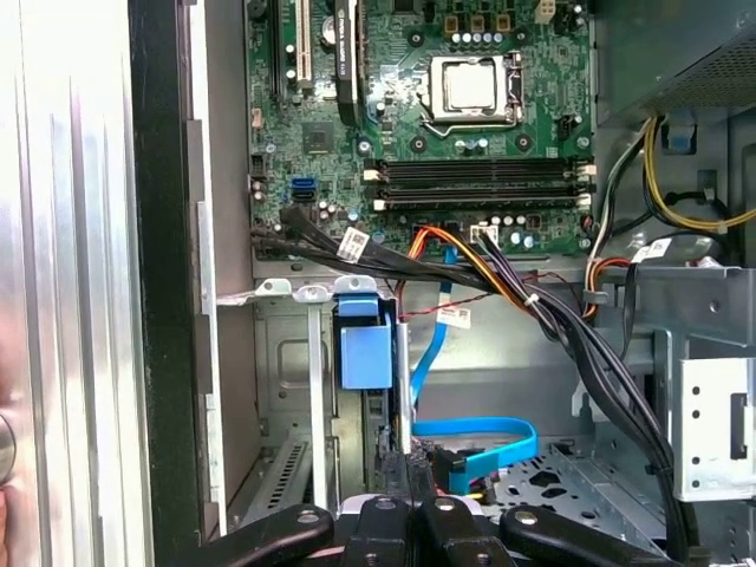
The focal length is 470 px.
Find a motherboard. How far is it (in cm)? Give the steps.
Position in the image: (405, 115)
Opposite edges: (249, 127), (591, 127)
Size in the image = 591 - 249 = 342 px
Actual size ≈ 24.2 cm
Depth = focal length * actual size / size in the image = 470 * 24.2 / 342 = 33.3 cm
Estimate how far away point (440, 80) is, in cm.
32.6
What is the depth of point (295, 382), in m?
0.350
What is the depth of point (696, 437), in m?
0.194
